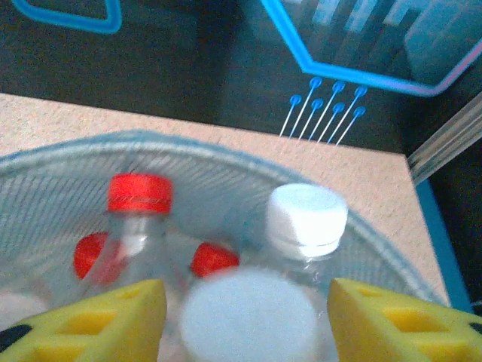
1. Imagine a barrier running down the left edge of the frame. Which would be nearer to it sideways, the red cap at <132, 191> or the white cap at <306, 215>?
the red cap
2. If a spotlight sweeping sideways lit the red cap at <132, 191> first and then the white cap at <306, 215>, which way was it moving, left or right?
right
